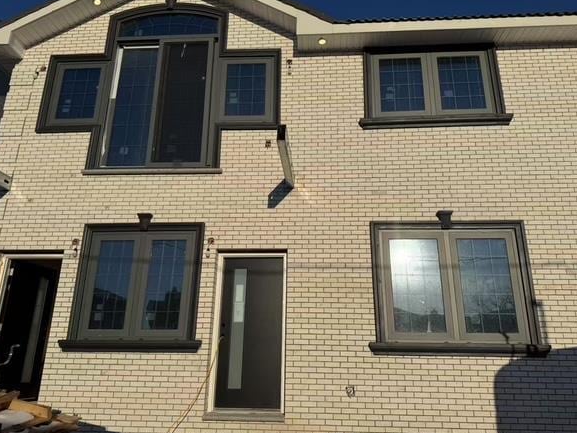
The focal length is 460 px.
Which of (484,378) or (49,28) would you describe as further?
(49,28)

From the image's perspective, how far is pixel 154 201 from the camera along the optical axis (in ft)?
21.2

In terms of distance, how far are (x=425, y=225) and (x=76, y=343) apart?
4.74 metres

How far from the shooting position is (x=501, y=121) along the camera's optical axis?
643cm

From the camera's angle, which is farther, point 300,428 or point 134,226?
point 134,226

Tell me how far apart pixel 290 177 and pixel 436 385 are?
3.13 metres

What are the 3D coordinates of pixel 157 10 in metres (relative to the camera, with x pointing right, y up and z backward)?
(-2.16, 3.40, -7.58)

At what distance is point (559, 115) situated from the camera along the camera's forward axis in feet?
21.2

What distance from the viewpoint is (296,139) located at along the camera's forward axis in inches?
264

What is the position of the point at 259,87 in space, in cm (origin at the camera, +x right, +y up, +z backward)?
(-44, 198, -706)

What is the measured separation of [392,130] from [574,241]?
9.03 feet

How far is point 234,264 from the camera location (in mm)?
6249

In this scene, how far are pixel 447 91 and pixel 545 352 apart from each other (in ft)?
12.3

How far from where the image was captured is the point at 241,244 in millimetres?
6200

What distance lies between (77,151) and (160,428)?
4031mm

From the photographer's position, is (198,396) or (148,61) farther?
(148,61)

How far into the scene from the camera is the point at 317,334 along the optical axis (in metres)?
5.77

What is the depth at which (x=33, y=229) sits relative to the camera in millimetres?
6481

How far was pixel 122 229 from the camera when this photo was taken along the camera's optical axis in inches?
252

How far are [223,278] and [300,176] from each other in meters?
1.76

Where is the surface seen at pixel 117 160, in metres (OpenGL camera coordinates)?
(-2.54, 0.83, -6.88)
